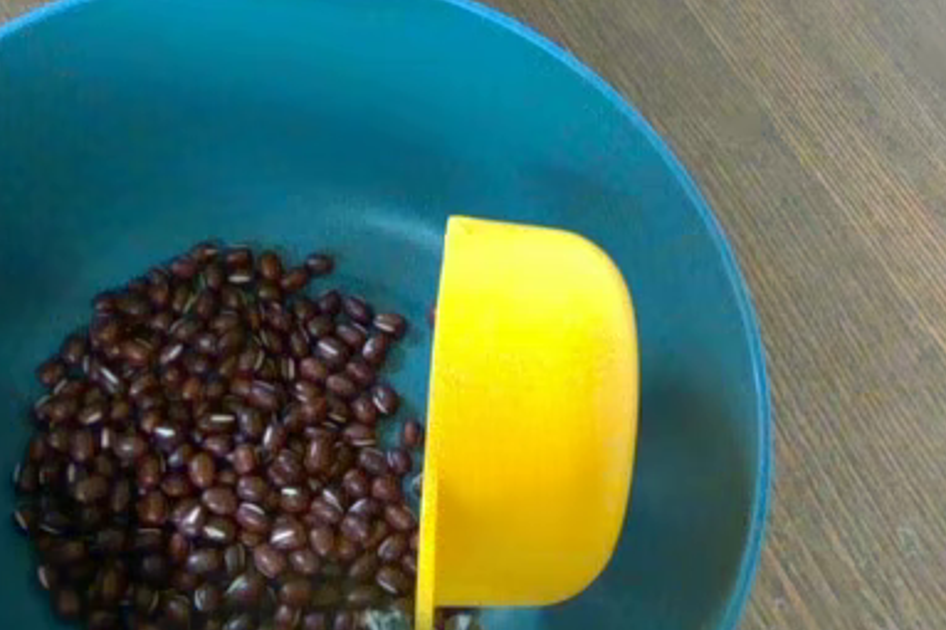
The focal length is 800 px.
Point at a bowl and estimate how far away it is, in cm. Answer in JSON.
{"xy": [300, 107], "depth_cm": 18.7}
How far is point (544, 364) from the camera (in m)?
0.11
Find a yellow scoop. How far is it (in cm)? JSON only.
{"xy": [534, 324], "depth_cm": 10.7}
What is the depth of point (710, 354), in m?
0.15
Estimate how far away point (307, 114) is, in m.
0.19
